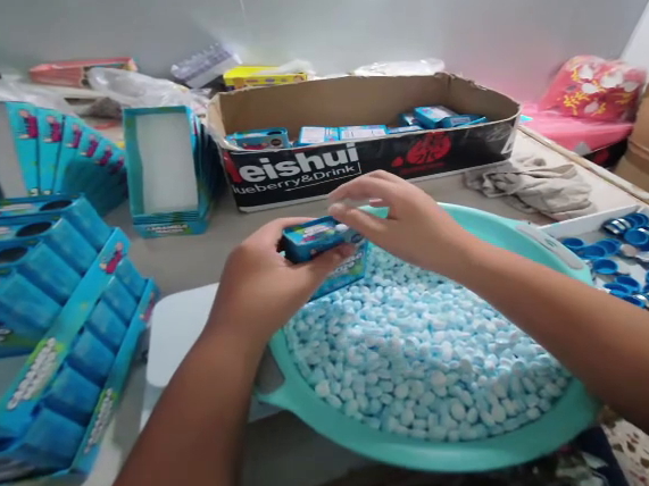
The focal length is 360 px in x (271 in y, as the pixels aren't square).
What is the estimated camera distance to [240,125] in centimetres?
71.0

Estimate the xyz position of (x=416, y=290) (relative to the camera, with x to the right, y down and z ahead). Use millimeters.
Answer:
(108, 69, 431)

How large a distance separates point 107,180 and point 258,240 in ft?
1.483

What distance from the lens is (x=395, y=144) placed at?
0.496m

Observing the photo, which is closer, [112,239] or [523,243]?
[523,243]

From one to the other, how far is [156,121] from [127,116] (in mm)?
39

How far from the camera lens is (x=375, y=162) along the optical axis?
1.744 ft

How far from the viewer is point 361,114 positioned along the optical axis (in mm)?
752

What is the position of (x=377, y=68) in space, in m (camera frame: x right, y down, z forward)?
(0.164, -0.737, 1.027)

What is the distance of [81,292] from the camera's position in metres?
0.375

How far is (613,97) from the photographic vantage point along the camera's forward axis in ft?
3.462

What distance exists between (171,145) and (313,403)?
0.519 metres

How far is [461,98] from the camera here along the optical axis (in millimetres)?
664

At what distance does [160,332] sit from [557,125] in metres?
1.456

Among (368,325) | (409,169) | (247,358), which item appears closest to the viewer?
(247,358)

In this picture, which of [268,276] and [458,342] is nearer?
[268,276]

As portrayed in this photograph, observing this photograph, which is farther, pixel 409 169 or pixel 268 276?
pixel 409 169

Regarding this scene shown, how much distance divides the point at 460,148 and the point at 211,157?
16.06 inches

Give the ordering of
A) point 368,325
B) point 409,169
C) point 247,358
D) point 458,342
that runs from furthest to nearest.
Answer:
point 409,169, point 368,325, point 458,342, point 247,358

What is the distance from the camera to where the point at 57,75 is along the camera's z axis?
3.086 feet

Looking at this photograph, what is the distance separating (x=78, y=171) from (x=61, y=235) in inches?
11.86

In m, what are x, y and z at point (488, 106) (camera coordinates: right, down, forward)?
(0.309, -0.335, 0.593)

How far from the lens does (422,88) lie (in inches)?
29.07
